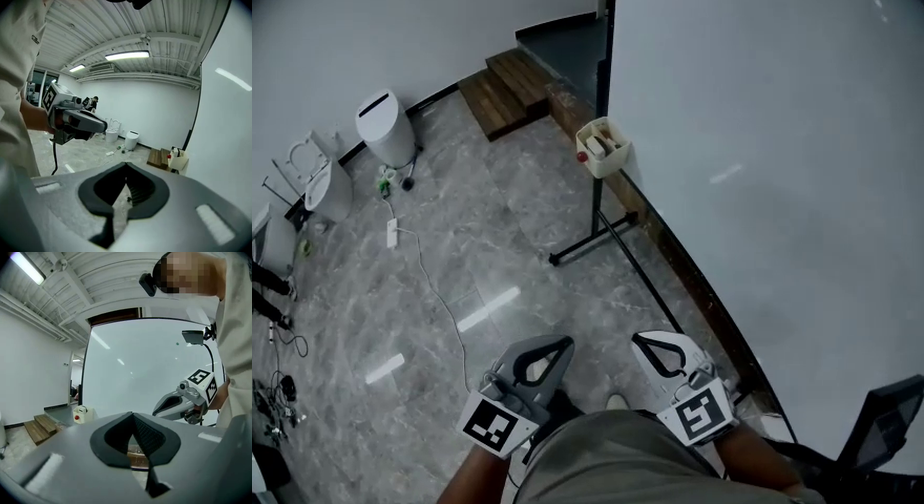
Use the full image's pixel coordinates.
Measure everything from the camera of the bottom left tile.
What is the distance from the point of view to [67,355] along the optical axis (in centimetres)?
233.0

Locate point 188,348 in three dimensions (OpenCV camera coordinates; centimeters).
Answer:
(45.2, -21.9, 41.3)

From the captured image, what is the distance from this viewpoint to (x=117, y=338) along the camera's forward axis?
0.542 metres

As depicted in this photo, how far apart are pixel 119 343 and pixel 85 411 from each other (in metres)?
0.541

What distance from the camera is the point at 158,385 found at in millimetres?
444

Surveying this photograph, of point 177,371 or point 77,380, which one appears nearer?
point 177,371

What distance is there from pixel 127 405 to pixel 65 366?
290.7 cm

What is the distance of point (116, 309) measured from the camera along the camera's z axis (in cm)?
119.2

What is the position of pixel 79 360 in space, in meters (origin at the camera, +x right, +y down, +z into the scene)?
(-2.495, -0.902, 3.618)

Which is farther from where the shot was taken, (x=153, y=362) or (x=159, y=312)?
(x=159, y=312)

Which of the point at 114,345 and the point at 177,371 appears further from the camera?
the point at 114,345

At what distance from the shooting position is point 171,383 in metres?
0.426

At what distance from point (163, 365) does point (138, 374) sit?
0.174 metres

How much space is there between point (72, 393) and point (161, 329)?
4.554 meters

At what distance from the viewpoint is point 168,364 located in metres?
0.441

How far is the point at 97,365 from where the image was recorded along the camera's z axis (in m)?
0.556

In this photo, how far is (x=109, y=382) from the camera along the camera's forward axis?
20.50 inches
